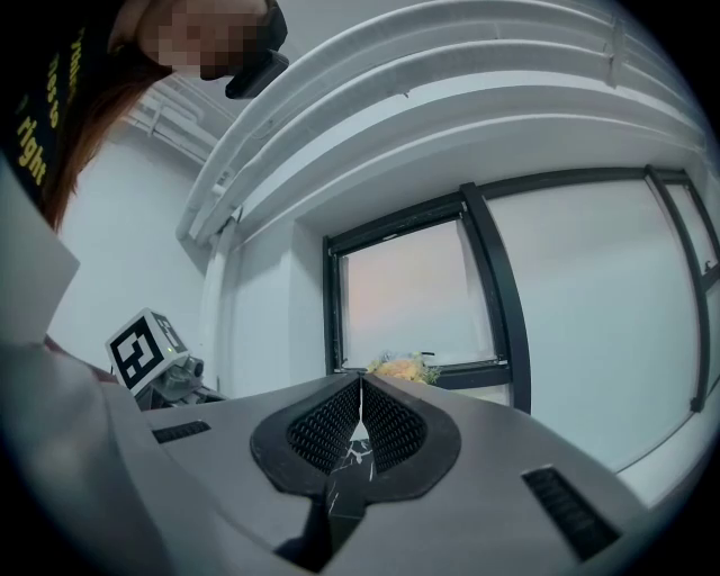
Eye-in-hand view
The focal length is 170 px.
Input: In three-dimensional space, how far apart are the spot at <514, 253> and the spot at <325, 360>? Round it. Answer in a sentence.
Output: In the real scene, the spot at <514, 253> and the spot at <325, 360> are separated by 110 centimetres, point to point.
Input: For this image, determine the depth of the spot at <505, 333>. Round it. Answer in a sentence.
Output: The estimated depth of the spot at <505, 333> from the camera is 54 centimetres.
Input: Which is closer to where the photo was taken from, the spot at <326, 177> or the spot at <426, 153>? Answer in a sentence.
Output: In the comparison between the spot at <326, 177> and the spot at <426, 153>, the closer to the camera is the spot at <426, 153>.
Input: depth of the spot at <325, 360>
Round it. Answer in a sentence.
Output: By my estimate, the spot at <325, 360> is 89 centimetres from the camera.
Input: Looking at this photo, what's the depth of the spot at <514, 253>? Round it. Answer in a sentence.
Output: The range from the camera to the spot at <514, 253> is 62 centimetres.
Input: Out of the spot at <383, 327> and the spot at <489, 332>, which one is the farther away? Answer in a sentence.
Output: Between the spot at <383, 327> and the spot at <489, 332>, the greater distance from the camera belongs to the spot at <383, 327>.
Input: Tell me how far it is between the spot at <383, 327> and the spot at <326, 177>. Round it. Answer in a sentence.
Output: The real-world distance between the spot at <383, 327> and the spot at <326, 177> is approximately 90 centimetres.
